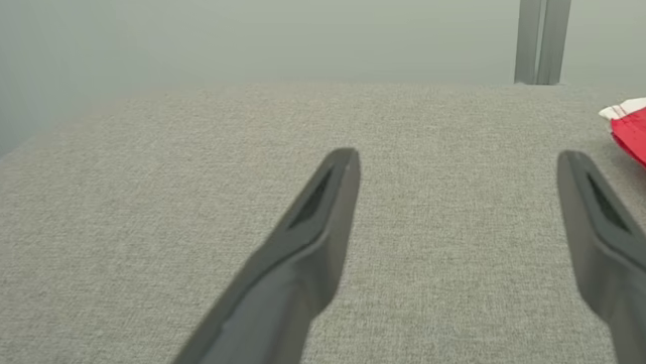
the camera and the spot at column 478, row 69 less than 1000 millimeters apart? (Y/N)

Y

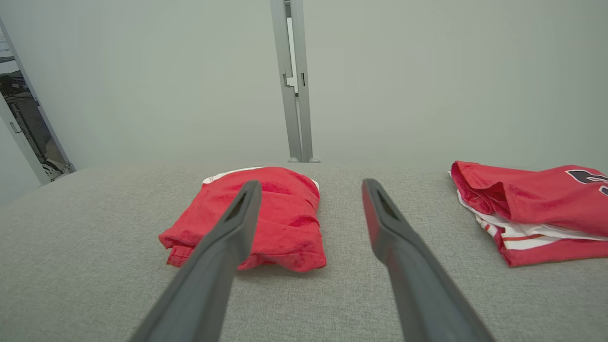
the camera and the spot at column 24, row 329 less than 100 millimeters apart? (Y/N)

N

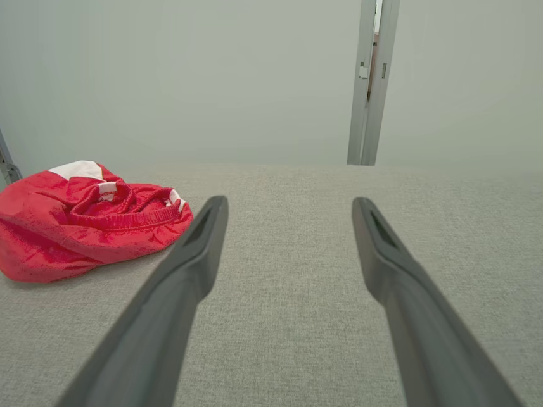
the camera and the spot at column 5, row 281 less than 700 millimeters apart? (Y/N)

Y

